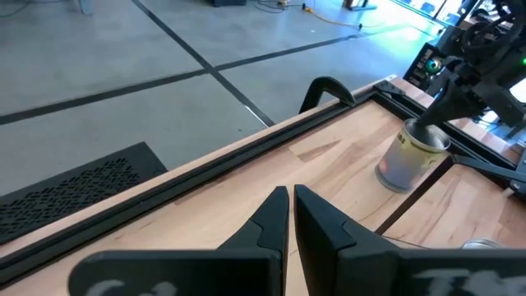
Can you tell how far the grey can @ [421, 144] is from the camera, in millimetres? around 370 millimetres
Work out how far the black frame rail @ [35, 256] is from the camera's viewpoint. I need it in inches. around 10.1 inches
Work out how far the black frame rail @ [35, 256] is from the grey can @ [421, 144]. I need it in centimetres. around 46.9 centimetres
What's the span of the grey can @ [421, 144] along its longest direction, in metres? around 0.118 metres
